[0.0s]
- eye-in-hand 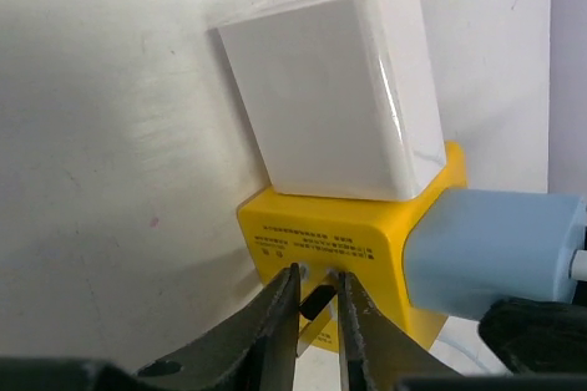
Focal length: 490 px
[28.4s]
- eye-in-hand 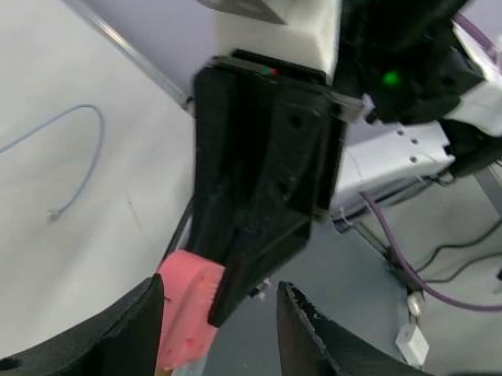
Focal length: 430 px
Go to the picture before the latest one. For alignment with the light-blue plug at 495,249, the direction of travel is right.
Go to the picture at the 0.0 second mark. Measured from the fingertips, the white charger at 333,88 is 2 inches away.
